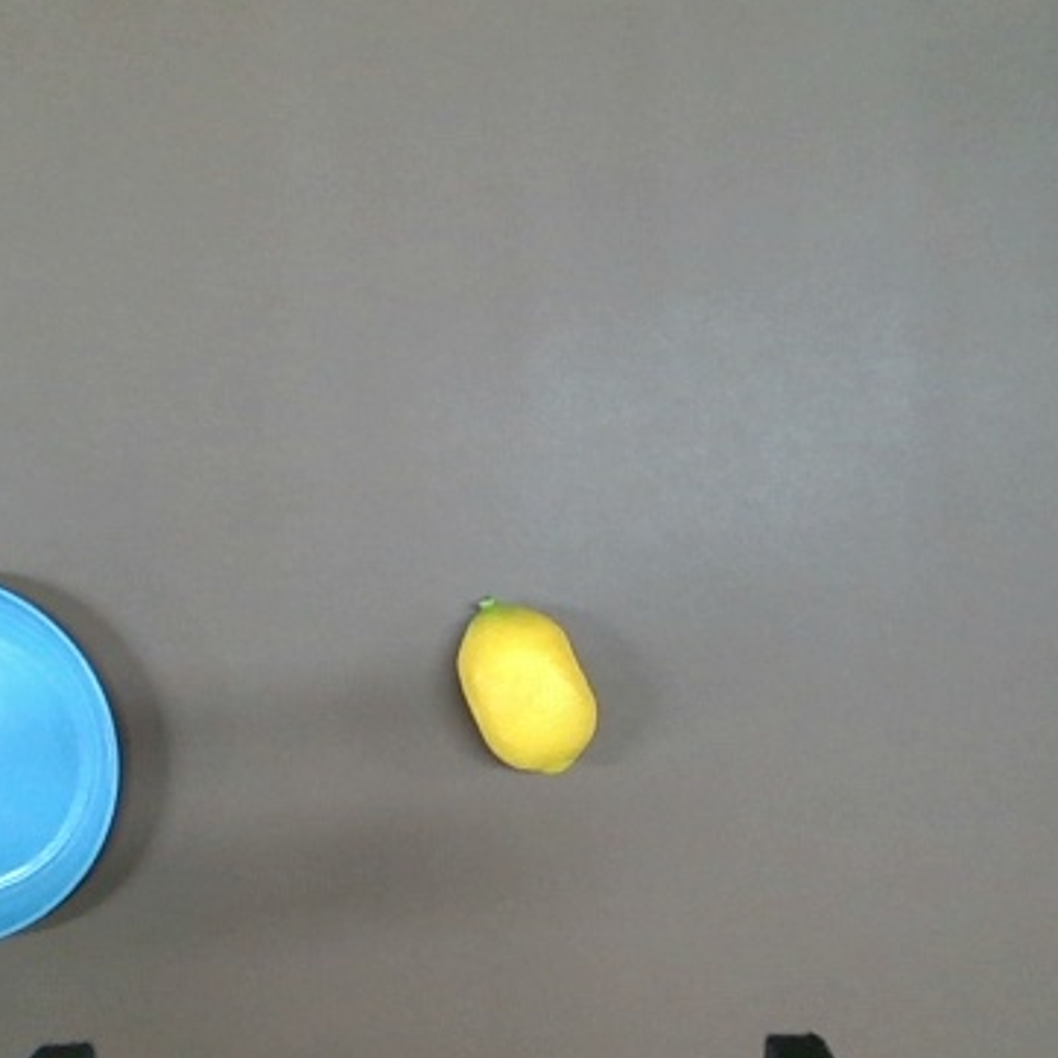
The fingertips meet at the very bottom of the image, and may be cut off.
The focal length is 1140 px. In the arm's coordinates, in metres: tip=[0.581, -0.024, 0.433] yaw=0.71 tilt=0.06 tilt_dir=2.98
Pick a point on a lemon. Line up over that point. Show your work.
Lemon: at (518, 667)
Where the gripper would land: (511, 714)
Gap right in the picture ≈ 0.003 m
Gap up in the picture ≈ 0.022 m
Picture right, in the arm's axes = (cos(yaw), sin(yaw)) = (cos(0.71), sin(0.71)) = (0.758, 0.652)
Picture up, in the arm's axes = (-sin(yaw), cos(yaw)) = (-0.652, 0.758)
Move = gap right × picture right + gap up × picture up = 0.003 × (0.758, 0.652) + 0.022 × (-0.652, 0.758) = (-0.012, 0.019) m
Target = tip + move = (0.581, -0.024) + (-0.012, 0.019) = (0.569, -0.005) m
Length of the move = √((-0.012)² + 0.019²) = 0.022 m
Lined up already (within 0.02 m)? 0.022 ≥ 0.02, so no
